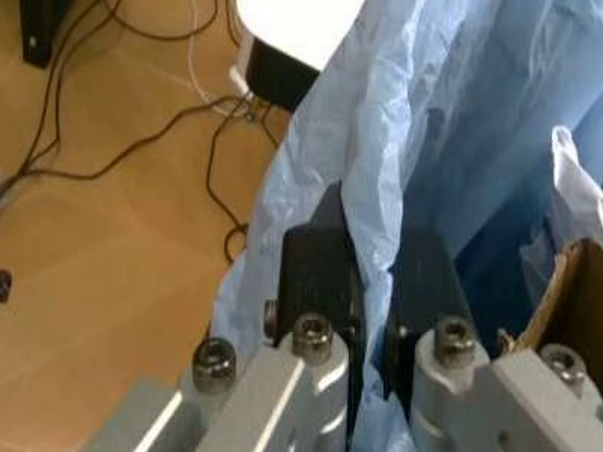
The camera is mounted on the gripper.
Tell me the distance between the camera and pixel (96,251).
A) 103 centimeters
B) 71 centimeters
C) 149 centimeters
D) 49 centimeters
A
How far are pixel (96,251) and pixel (375,236) from each other?
A) 27 centimeters
B) 201 centimeters
C) 103 centimeters
D) 52 centimeters
C
How far back from the lens is pixel (573,68)?
A) 7 centimeters
B) 10 centimeters
C) 15 centimeters
C
Which of these two is further from the camera: pixel (375,236), pixel (170,218)?
A) pixel (170,218)
B) pixel (375,236)
A
How far is pixel (226,23) from where the picture was taken?
A) 34 centimeters
B) 150 centimeters
C) 314 centimeters
D) 72 centimeters
B
So how far is pixel (170,218) from pixel (166,44)?
A) 10 centimeters
B) 17 centimeters
C) 27 centimeters
D) 45 centimeters
D
camera to pixel (166,44) longer than camera to pixel (396,158)?
A) Yes
B) No
A
